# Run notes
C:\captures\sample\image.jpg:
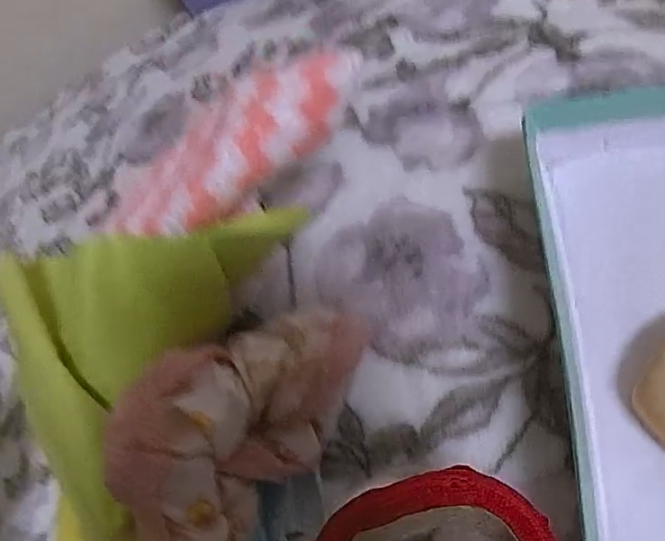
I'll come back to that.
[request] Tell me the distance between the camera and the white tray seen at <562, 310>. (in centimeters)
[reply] 14.6 cm.
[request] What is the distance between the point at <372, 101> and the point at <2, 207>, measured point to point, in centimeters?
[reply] 39.3 cm.
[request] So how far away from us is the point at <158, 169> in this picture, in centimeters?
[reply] 20.1 cm.
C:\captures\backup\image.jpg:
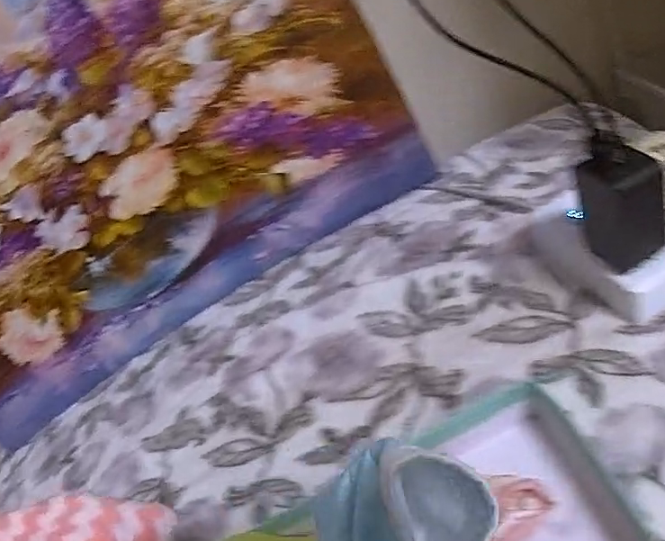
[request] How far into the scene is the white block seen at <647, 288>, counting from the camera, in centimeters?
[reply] 28.3 cm.
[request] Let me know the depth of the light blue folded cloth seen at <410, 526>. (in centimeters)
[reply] 11.1 cm.
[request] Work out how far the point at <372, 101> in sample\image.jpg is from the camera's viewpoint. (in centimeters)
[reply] 27.6 cm.
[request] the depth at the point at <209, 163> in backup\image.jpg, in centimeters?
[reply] 48.9 cm.
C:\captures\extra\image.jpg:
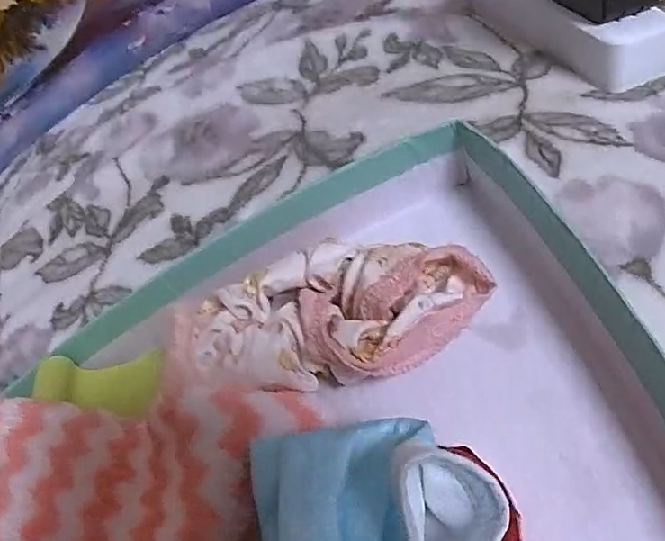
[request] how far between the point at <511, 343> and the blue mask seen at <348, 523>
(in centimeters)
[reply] 8.2 cm.
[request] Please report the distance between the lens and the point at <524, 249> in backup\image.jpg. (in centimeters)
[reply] 38.6 cm.
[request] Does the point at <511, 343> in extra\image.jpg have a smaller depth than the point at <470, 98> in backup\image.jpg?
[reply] Yes.
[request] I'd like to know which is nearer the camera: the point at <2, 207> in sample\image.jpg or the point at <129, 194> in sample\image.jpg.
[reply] The point at <129, 194> in sample\image.jpg.
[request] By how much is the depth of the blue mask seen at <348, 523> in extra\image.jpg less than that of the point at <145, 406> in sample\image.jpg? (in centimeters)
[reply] 2.4 cm.
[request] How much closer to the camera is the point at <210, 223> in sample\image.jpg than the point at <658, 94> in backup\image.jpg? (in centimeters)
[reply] 30.3 cm.
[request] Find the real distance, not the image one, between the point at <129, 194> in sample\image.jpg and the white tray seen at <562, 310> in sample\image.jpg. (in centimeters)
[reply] 15.7 cm.
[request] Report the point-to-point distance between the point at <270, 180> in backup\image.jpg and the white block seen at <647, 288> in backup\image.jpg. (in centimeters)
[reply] 33.3 cm.
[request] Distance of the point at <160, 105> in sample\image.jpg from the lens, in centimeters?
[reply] 39.2 cm.
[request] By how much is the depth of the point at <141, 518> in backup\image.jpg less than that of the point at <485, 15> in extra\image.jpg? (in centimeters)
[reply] 8.2 cm.
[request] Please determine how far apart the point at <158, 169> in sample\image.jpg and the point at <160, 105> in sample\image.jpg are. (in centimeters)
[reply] 22.0 cm.
